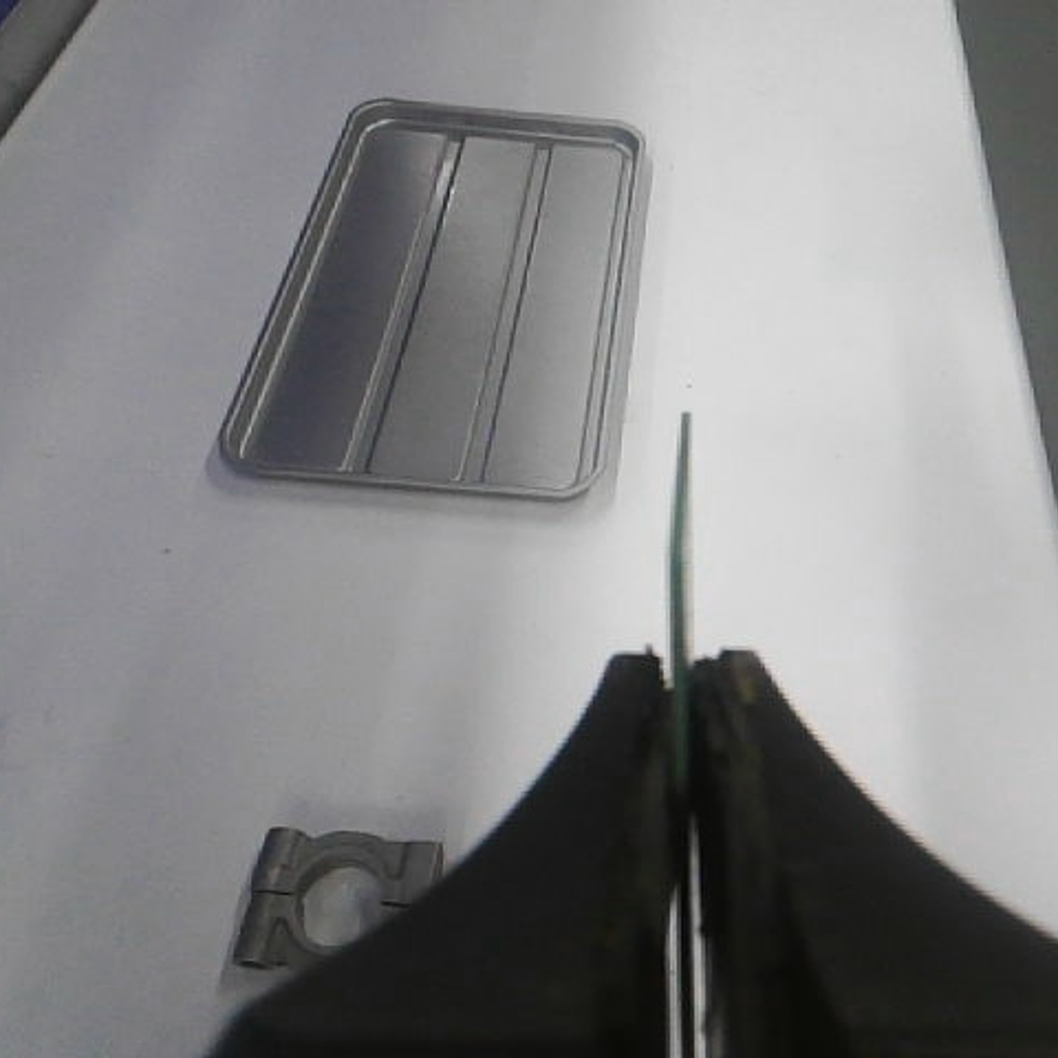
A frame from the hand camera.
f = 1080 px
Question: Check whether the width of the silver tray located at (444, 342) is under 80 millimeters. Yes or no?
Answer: no

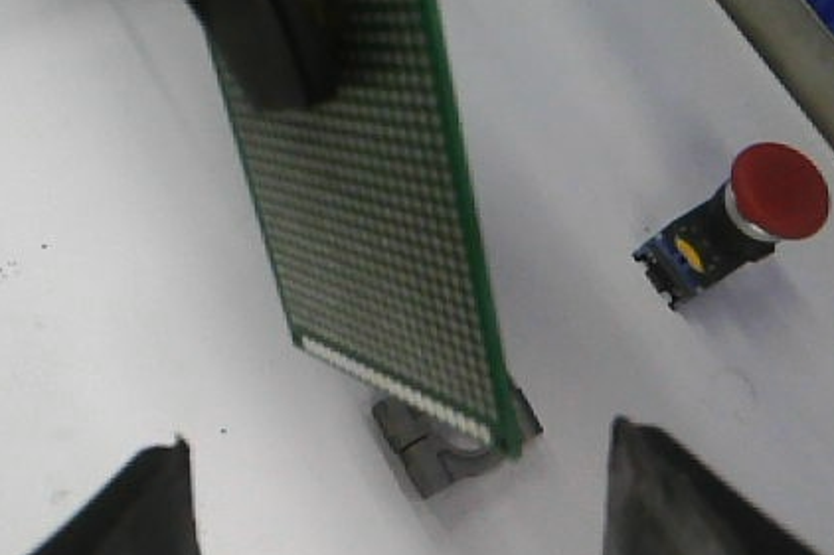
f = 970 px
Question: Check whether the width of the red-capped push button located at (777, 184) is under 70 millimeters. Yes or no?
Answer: yes

